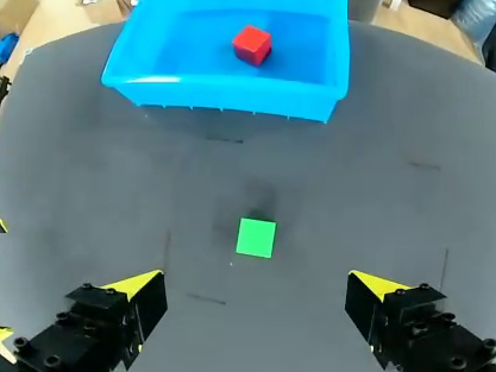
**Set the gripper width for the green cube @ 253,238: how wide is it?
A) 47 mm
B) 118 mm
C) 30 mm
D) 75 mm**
C)

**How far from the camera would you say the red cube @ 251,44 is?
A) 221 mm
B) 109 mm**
A)

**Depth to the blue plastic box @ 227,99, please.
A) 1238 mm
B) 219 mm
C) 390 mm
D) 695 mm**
B)

